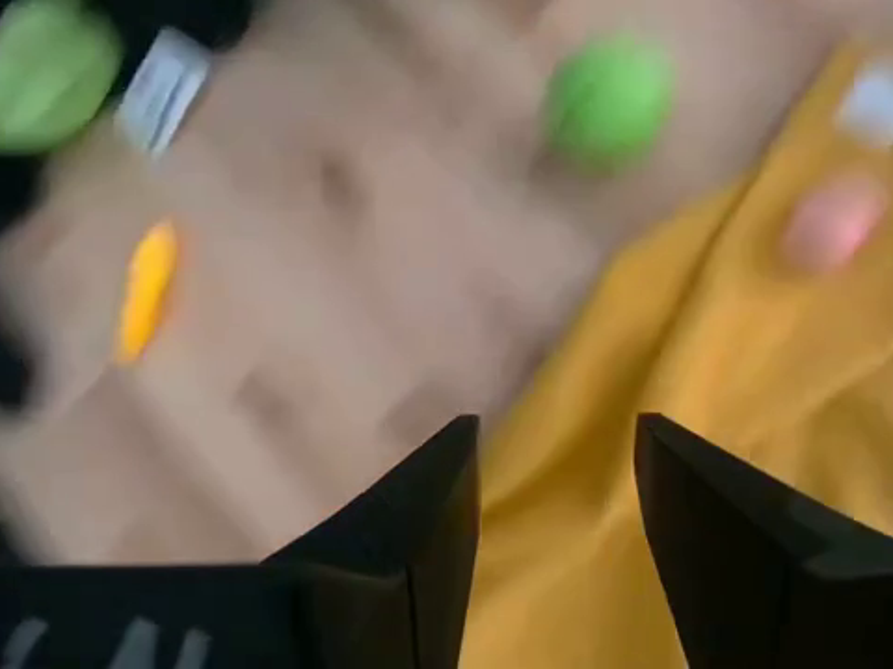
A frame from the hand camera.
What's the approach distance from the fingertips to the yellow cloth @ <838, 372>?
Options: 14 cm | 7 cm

14 cm

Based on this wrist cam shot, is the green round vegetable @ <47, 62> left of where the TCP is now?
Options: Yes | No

Yes

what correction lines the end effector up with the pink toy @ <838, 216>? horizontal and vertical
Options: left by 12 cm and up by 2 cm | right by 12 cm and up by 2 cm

right by 12 cm and up by 2 cm

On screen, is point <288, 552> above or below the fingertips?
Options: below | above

below

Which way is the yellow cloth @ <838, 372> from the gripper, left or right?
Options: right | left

right

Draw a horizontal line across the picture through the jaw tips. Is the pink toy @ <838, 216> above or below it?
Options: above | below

above

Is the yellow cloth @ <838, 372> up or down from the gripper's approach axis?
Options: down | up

down

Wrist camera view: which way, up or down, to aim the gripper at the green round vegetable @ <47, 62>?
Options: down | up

up

